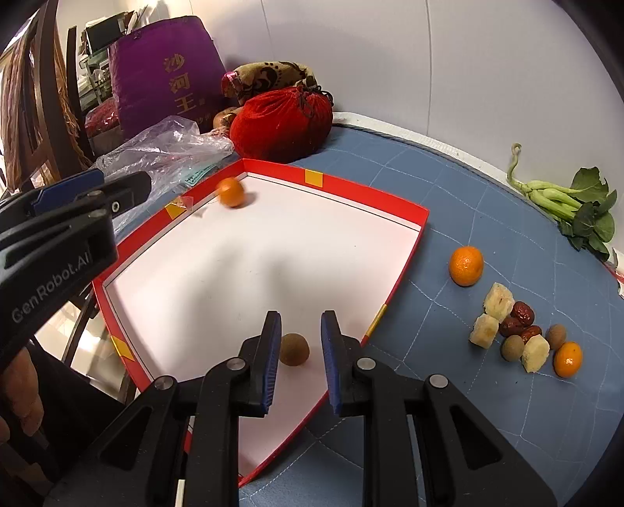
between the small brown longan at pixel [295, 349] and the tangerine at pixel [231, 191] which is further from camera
the tangerine
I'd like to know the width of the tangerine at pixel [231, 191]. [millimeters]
34mm
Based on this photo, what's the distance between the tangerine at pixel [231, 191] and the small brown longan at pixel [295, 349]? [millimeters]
199mm
